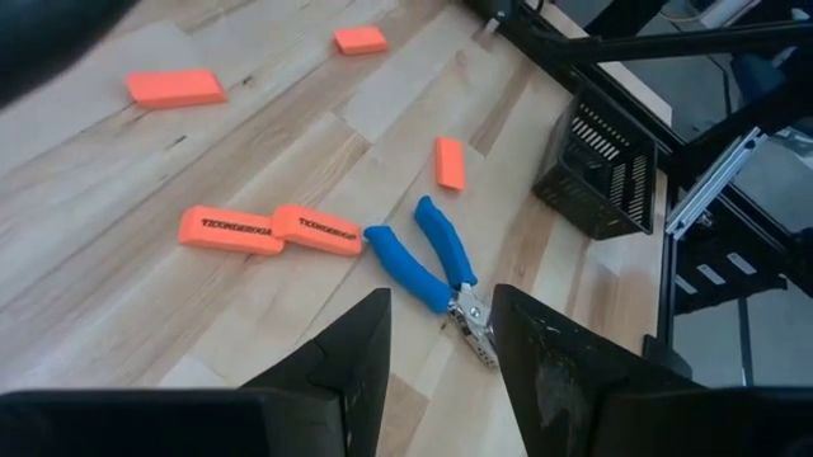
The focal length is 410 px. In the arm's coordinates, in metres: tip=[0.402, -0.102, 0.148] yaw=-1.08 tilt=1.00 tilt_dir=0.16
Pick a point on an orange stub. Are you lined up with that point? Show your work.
Orange stub: pixel (221, 229)
Where the gripper would land if it went straight down: (301, 402)
Offset right in the image ≈ -0.063 m
Offset up in the image ≈ 0.087 m
Image right, in the arm's axes = (cos(yaw), sin(yaw)) = (cos(-1.08), sin(-1.08)) = (0.471, -0.882)
Image up, in the arm's axes = (-sin(yaw), cos(yaw)) = (0.882, 0.471)
Move = offset right × image right + offset up × image up = -0.063 × (0.471, -0.882) + 0.087 × (0.882, 0.471) = (0.047, 0.097) m
Target = tip + move = (0.402, -0.102) + (0.047, 0.097) = (0.449, -0.005) m
Length of the move = √(0.047² + 0.097²) = 0.108 m
Lined up (within 0.02 m)? 0.108 ≥ 0.02, so no
